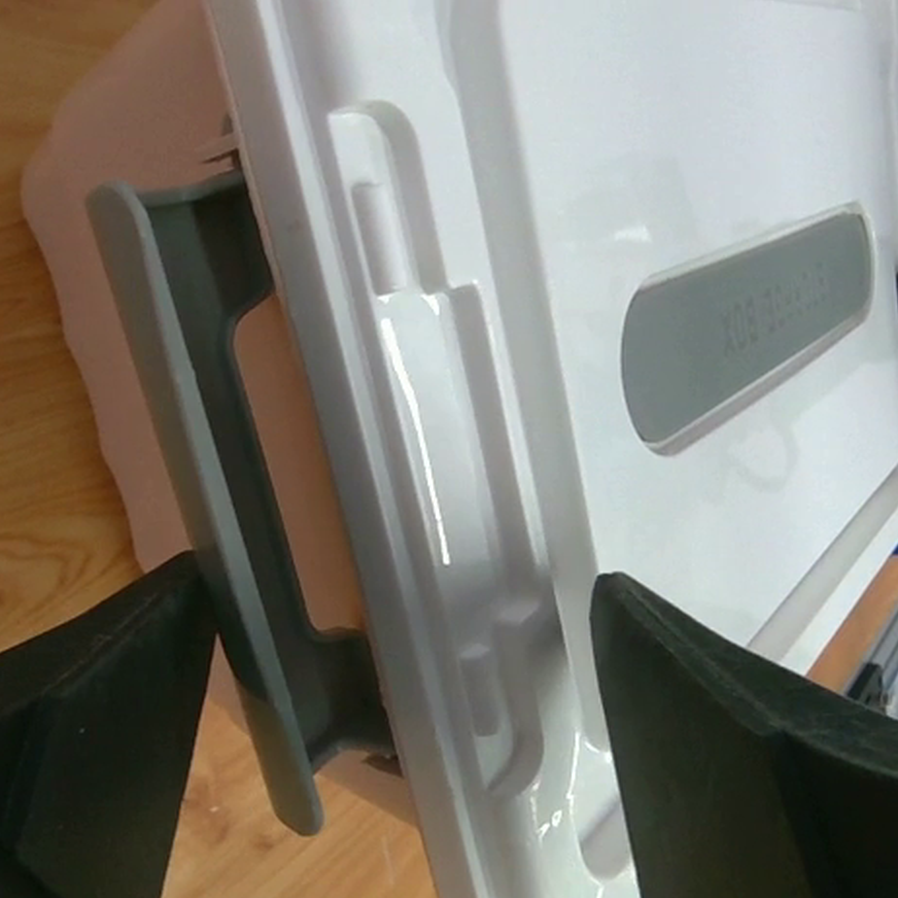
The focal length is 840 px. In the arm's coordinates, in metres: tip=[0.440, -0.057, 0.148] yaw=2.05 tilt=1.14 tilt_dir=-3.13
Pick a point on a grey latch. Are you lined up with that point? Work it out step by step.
Grey latch: pixel (181, 446)
Where the gripper would land, going straight down: (403, 577)
Error right in the image ≈ -0.046 m
Error up in the image ≈ 0.020 m
Image right, in the arm's axes = (cos(yaw), sin(yaw)) = (cos(2.05), sin(2.05)) = (-0.461, 0.887)
Image up, in the arm's axes = (-sin(yaw), cos(yaw)) = (-0.887, -0.461)
Move = error right * image right + error up * image up = -0.046 * (-0.461, 0.887) + 0.020 * (-0.887, -0.461) = (0.003, -0.050) m
Goal = tip + move = (0.440, -0.057) + (0.003, -0.050) = (0.443, -0.107) m
Length of the move = sqrt(0.003^2 + (-0.050)^2) = 0.050 m
Lined up (within 0.02 m)? 0.050 >= 0.02, so no
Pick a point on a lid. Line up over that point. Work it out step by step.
Lid: pixel (659, 173)
Where the gripper would land, going straight down: (403, 577)
Error right in the image ≈ 0.046 m
Error up in the image ≈ 0.081 m
Image right, in the arm's axes = (cos(yaw), sin(yaw)) = (cos(2.05), sin(2.05)) = (-0.461, 0.887)
Image up, in the arm's axes = (-sin(yaw), cos(yaw)) = (-0.887, -0.461)
Move = error right * image right + error up * image up = 0.046 * (-0.461, 0.887) + 0.081 * (-0.887, -0.461) = (-0.093, 0.003) m
Goal = tip + move = (0.440, -0.057) + (-0.093, 0.003) = (0.347, -0.054) m
Length of the move = sqrt((-0.093)^2 + 0.003^2) = 0.093 m
Already lined up (within 0.02 m)? 0.093 >= 0.02, so no
